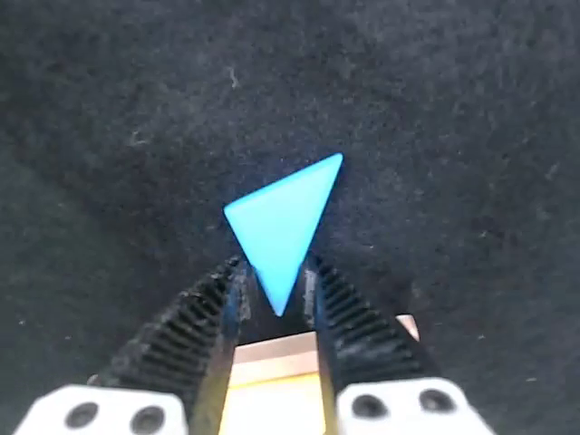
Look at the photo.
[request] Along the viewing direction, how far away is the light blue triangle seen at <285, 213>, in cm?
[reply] 11.9 centimetres
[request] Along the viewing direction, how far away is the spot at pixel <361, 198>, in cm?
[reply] 12.9 centimetres
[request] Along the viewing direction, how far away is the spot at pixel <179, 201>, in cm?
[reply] 12.9 centimetres
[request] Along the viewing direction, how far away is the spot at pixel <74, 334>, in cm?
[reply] 15.3 centimetres
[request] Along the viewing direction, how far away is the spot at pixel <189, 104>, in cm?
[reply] 11.6 centimetres
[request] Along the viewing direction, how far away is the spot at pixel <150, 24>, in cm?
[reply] 10.7 centimetres
